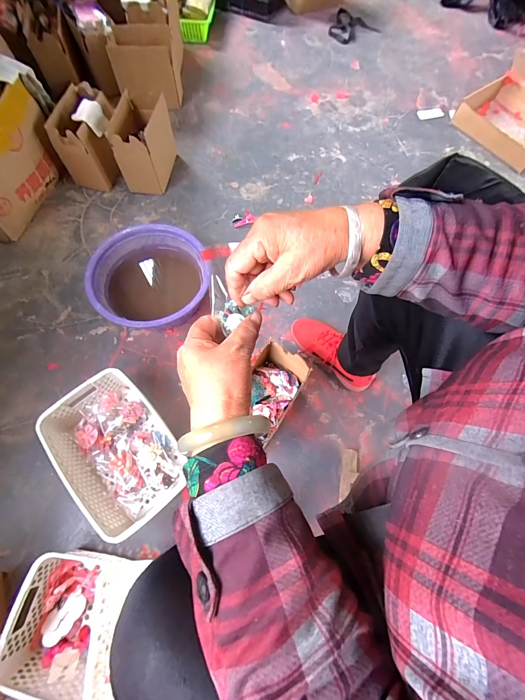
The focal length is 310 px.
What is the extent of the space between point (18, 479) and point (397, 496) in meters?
0.793

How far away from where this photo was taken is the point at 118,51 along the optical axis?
1013 millimetres

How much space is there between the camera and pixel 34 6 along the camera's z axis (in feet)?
3.646

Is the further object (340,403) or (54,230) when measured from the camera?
(54,230)

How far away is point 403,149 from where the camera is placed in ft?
3.650

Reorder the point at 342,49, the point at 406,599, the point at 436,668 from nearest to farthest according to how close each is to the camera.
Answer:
the point at 436,668, the point at 406,599, the point at 342,49

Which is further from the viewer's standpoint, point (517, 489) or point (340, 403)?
point (340, 403)

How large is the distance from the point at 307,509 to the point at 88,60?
5.278ft

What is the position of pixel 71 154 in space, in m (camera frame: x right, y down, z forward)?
(-0.550, -0.564, 0.890)

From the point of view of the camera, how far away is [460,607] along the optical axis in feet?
0.494

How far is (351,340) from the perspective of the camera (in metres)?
0.625

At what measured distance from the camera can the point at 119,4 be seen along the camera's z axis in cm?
108.6

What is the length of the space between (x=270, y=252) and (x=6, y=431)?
2.600 ft

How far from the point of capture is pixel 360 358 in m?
0.628

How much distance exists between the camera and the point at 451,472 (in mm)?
200

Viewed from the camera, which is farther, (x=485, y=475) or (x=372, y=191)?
(x=372, y=191)

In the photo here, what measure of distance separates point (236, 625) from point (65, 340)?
2.654ft

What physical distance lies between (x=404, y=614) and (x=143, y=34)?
1.595 m

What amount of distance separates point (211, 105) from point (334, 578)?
4.960 ft

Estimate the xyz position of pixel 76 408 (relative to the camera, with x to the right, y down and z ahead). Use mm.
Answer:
(-408, 127, 676)

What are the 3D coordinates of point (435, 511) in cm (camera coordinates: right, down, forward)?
(10.9, 10.2, 19.5)

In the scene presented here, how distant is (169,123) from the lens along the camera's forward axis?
1.014m

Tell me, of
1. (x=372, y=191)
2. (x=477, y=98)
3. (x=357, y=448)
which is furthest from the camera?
(x=477, y=98)
